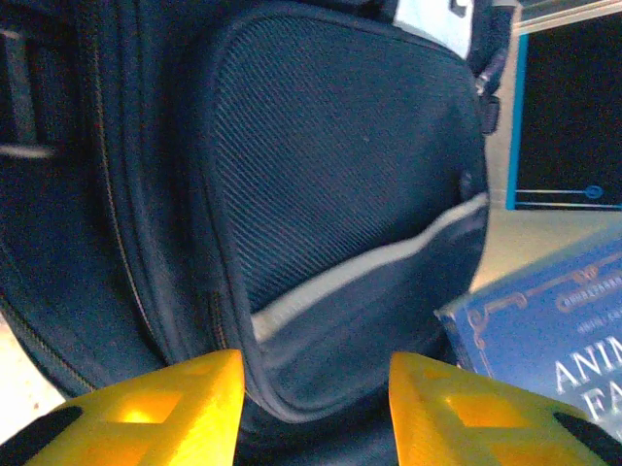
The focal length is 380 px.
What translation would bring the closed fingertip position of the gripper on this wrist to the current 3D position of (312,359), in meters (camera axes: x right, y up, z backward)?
(-0.001, -0.014, -0.051)

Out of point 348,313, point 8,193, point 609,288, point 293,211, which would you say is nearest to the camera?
point 8,193

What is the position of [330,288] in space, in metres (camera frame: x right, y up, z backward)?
(0.008, -0.022, -0.148)

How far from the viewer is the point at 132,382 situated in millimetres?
73

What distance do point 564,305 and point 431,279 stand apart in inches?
2.53

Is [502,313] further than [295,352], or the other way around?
[502,313]

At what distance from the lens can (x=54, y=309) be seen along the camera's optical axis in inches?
4.12

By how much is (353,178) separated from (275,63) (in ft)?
0.18

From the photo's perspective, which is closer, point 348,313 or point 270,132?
point 270,132

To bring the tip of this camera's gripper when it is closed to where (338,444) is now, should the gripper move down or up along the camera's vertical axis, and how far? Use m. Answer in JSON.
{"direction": "down", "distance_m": 0.061}

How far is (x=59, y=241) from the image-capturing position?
10.4 cm

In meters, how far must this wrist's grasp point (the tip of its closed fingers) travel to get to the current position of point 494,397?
0.04

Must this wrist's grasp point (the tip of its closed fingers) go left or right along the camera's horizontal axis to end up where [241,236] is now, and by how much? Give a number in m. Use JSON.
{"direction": "left", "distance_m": 0.022}

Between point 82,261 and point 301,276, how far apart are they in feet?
0.23

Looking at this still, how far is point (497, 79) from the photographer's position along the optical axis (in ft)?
1.00

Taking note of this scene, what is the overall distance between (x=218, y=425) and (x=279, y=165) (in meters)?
0.08

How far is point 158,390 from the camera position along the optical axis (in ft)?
0.23

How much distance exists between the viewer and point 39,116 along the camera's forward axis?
0.10 meters

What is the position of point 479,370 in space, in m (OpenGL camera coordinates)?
(0.079, -0.065, -0.177)

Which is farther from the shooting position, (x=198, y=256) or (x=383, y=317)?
(x=383, y=317)

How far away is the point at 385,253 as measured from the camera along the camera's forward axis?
176mm

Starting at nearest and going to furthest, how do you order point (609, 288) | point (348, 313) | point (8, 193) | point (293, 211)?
1. point (8, 193)
2. point (293, 211)
3. point (348, 313)
4. point (609, 288)

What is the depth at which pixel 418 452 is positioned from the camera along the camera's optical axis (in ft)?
0.23

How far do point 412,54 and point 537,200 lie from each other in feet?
1.54

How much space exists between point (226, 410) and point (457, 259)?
197 mm

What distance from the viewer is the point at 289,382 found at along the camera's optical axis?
136 mm

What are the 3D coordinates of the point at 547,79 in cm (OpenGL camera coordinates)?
(34.2, 22.2, -54.0)
